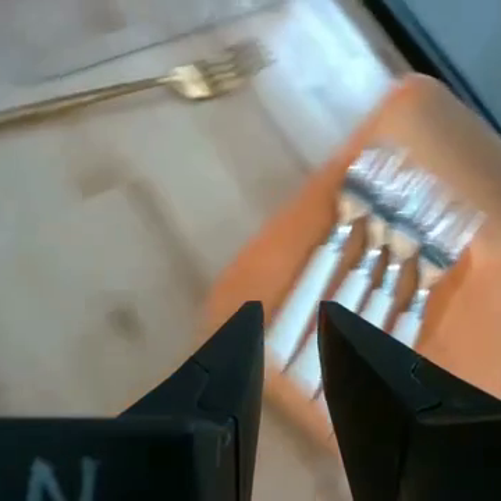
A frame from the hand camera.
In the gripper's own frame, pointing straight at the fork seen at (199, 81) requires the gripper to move up.
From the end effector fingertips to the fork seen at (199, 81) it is 0.22 m.
